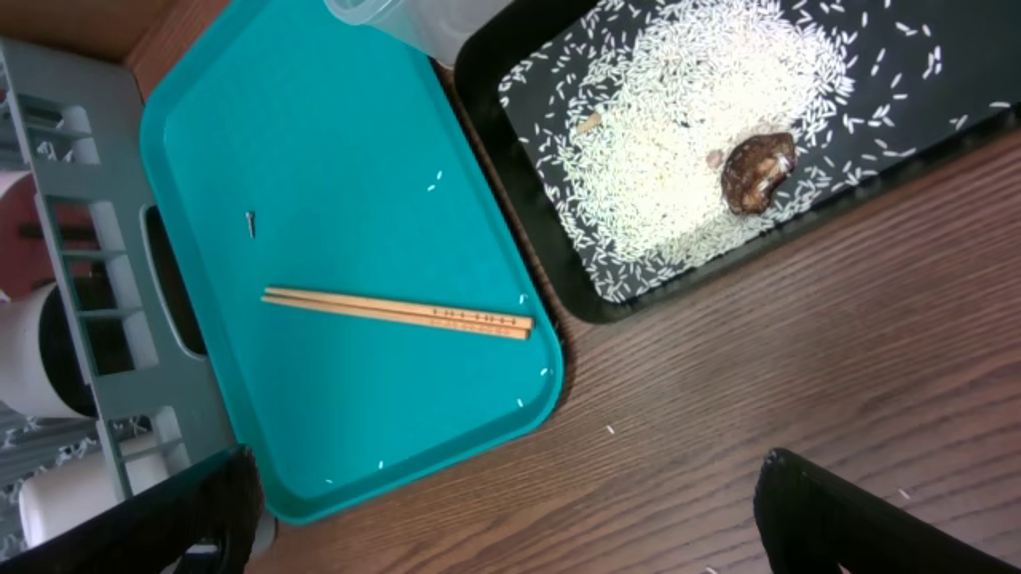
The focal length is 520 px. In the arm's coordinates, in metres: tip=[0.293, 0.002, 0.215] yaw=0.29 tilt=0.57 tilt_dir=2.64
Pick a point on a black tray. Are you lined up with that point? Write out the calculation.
Black tray: at (991, 64)
Where the gripper would land: (667, 334)
Gap right in the image ≈ 0.140 m
Gap up in the image ≈ 0.131 m
Image right, in the arm's axes = (cos(yaw), sin(yaw)) = (cos(0.29), sin(0.29)) = (0.958, 0.286)
Image up, in the arm's axes = (-sin(yaw), cos(yaw)) = (-0.286, 0.958)
Move = gap right * image right + gap up * image up = 0.140 * (0.958, 0.286) + 0.131 * (-0.286, 0.958) = (0.097, 0.166) m
Goal = tip + move = (0.293, 0.002) + (0.097, 0.166) = (0.390, 0.168) m
Distance to move = sqrt(0.097^2 + 0.166^2) = 0.192 m
Lined up (within 0.02 m)? 0.192 >= 0.02, so no
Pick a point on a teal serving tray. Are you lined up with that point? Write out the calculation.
Teal serving tray: at (303, 134)
Where the gripper would land: (667, 334)
Gap right in the image ≈ -0.283 m
Gap up in the image ≈ 0.145 m
Image right, in the arm's axes = (cos(yaw), sin(yaw)) = (cos(0.29), sin(0.29)) = (0.958, 0.286)
Image up, in the arm's axes = (-sin(yaw), cos(yaw)) = (-0.286, 0.958)
Move = gap right * image right + gap up * image up = -0.283 * (0.958, 0.286) + 0.145 * (-0.286, 0.958) = (-0.313, 0.058) m
Goal = tip + move = (0.293, 0.002) + (-0.313, 0.058) = (-0.020, 0.060) m
Distance to move = sqrt((-0.313)^2 + 0.058^2) = 0.318 m
Lined up (within 0.02 m)? 0.318 >= 0.02, so no
